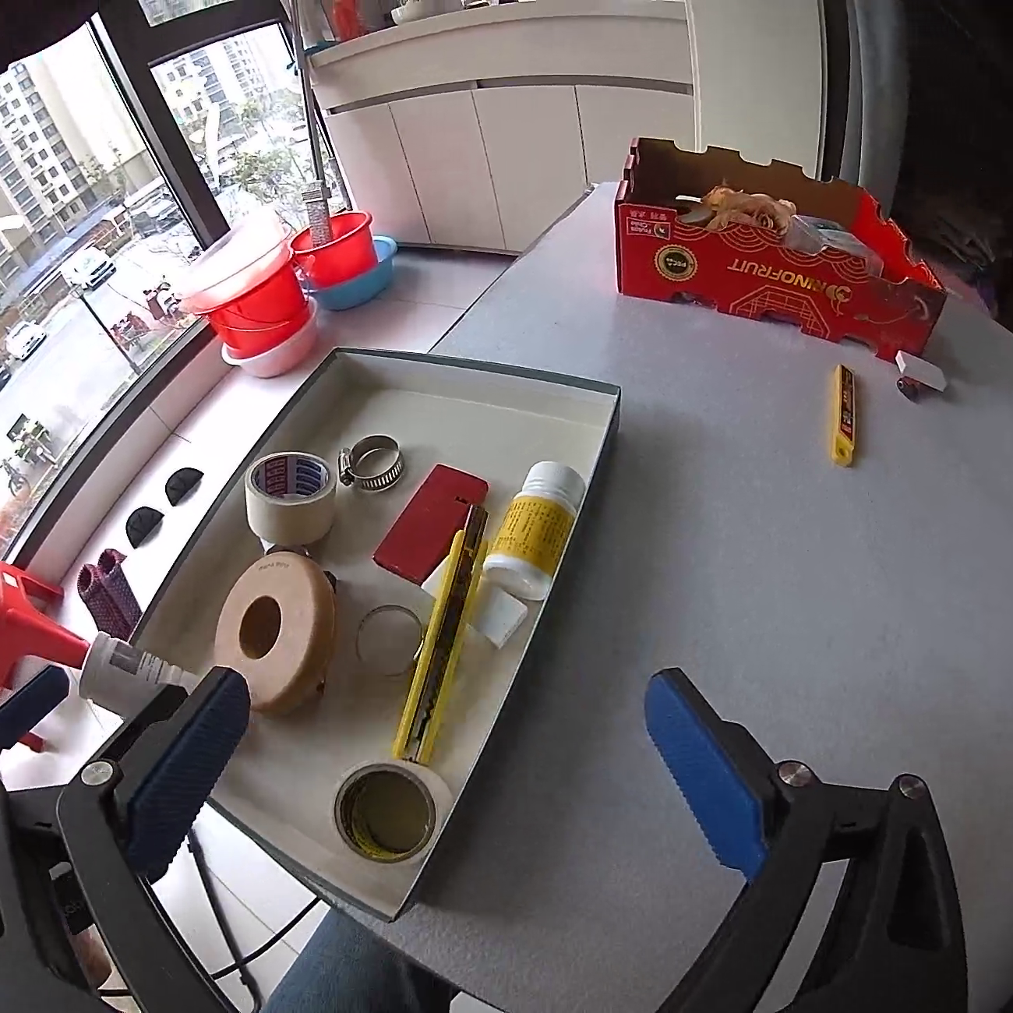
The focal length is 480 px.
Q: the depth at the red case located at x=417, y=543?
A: 24.6 centimeters
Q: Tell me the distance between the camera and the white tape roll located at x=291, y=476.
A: 27.7 centimeters
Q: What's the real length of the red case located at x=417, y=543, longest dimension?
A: 6.8 centimeters
